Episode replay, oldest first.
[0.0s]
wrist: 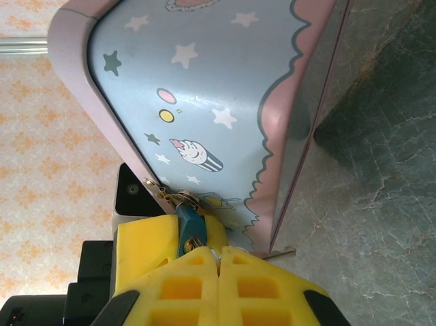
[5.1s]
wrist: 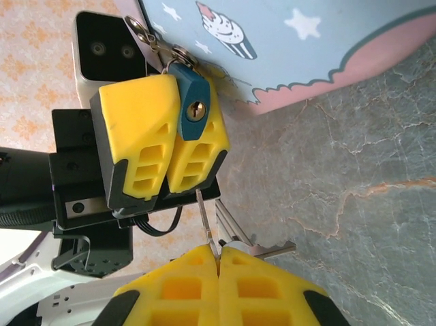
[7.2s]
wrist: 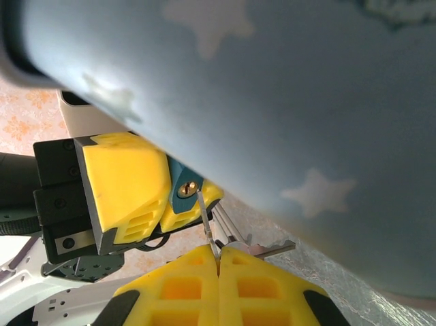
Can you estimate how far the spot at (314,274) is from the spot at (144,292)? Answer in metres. 0.239 m.
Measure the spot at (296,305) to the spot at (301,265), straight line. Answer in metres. 0.249 m.
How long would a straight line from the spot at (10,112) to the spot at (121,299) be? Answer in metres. 0.758 m.
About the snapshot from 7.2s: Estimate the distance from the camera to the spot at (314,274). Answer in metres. 0.259 m.
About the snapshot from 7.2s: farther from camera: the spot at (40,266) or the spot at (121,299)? The spot at (40,266).
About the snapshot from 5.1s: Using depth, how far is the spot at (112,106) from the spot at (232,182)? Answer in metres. 0.474 m.
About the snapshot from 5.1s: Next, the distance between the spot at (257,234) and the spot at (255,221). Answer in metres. 0.023 m.
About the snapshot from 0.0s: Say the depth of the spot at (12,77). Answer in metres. 0.705 m.
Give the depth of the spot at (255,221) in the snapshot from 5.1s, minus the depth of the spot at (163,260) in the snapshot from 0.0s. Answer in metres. 0.324 m.
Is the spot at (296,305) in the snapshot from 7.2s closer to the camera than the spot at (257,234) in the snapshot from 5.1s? Yes.
